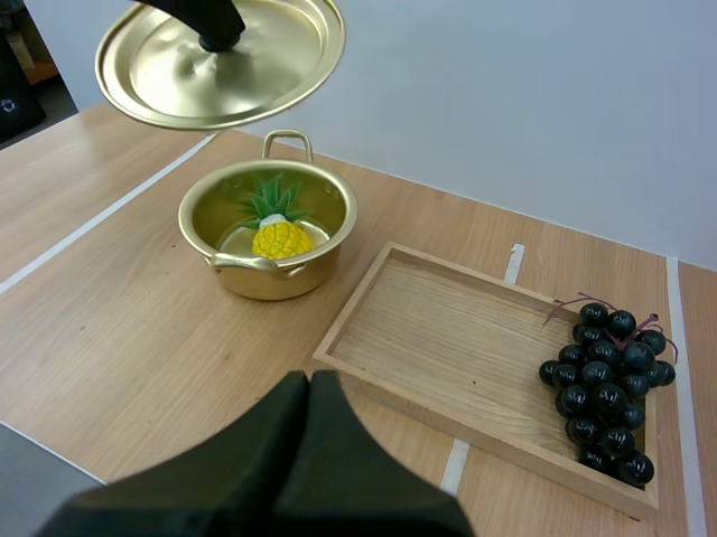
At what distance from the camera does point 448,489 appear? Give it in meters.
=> 0.308 m
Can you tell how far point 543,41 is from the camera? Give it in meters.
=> 0.406 m
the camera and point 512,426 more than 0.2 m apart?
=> yes
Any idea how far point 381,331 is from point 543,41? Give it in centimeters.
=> 31.2 cm
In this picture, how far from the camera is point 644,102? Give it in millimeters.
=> 404 mm
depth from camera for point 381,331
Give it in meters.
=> 0.391 m
